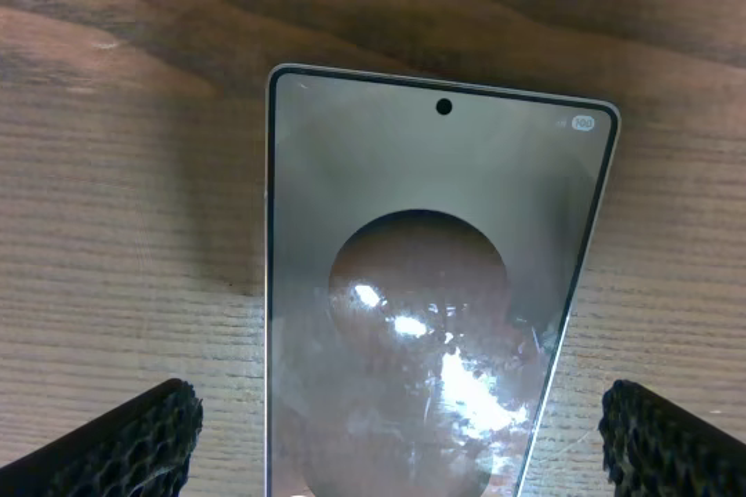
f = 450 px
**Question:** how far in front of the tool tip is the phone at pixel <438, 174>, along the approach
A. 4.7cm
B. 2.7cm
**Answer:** B

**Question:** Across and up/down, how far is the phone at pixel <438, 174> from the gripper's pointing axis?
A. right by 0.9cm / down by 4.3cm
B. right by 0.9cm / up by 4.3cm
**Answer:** B

